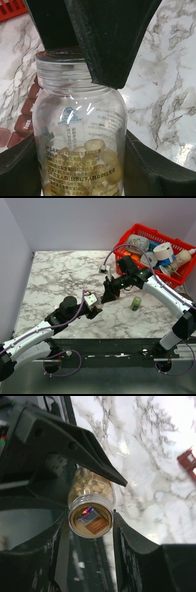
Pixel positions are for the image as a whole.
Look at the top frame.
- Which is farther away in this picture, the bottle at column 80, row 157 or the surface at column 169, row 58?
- The surface at column 169, row 58, it's more distant.
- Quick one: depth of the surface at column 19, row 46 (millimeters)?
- 412 millimeters, roughly.
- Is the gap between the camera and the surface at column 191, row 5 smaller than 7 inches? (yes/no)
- No
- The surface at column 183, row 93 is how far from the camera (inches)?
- The depth is 13.9 inches.
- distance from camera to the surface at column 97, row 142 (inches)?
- Maybe 3.8 inches.
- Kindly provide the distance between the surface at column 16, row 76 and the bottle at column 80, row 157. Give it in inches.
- About 12.8 inches apart.
